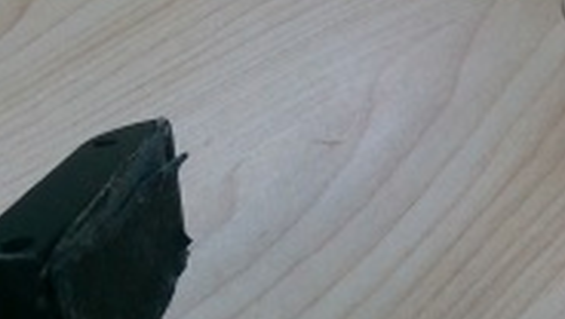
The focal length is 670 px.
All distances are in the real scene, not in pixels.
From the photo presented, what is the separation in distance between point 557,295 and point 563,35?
94 mm

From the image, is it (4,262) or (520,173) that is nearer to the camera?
(4,262)

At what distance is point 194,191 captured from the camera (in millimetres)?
198

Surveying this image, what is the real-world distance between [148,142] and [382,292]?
99mm

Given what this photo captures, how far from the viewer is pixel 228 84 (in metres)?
0.216

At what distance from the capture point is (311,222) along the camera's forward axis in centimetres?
19.1

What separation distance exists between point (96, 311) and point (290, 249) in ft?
0.358

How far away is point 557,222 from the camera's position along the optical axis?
0.187m

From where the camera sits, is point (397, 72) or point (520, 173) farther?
point (397, 72)

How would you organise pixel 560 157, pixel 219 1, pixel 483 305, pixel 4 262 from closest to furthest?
pixel 4 262 < pixel 483 305 < pixel 560 157 < pixel 219 1

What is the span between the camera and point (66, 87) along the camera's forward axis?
218 millimetres

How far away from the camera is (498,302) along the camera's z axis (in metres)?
0.177

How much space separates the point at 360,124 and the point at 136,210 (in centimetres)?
12.2

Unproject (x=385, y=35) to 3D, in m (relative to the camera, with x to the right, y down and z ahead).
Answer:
(0.035, -0.042, 0.222)

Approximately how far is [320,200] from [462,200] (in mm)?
42

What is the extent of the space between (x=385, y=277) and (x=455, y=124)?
0.182 feet

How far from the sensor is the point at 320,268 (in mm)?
185

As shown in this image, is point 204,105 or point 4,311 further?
point 204,105

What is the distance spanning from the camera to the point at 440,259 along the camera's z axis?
184mm

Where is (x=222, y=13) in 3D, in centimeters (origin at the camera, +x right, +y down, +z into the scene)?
(-1.9, -4.9, 23.0)

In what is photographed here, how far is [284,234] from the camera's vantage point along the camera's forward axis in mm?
190

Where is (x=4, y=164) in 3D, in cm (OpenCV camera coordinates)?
(-7.9, 0.2, 20.6)

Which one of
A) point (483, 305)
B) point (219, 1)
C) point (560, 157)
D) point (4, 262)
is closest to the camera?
point (4, 262)
